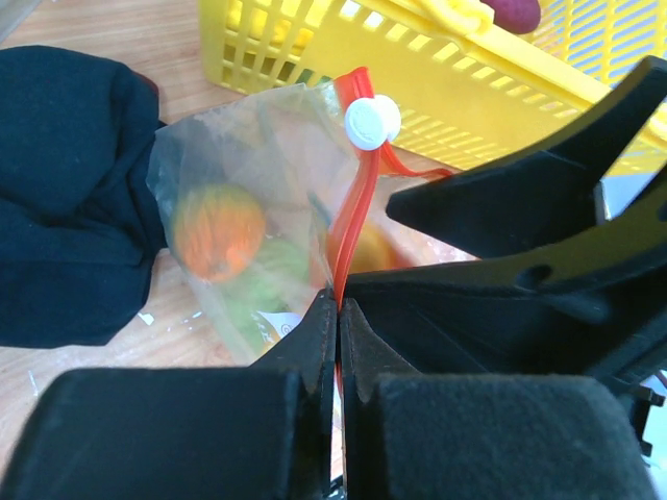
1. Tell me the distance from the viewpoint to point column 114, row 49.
347 millimetres.
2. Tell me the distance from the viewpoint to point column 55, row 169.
250 millimetres.
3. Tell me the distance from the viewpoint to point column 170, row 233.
320 millimetres.
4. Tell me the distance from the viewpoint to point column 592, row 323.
100 millimetres.
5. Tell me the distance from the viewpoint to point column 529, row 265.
105 millimetres.
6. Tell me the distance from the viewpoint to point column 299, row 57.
284 millimetres.
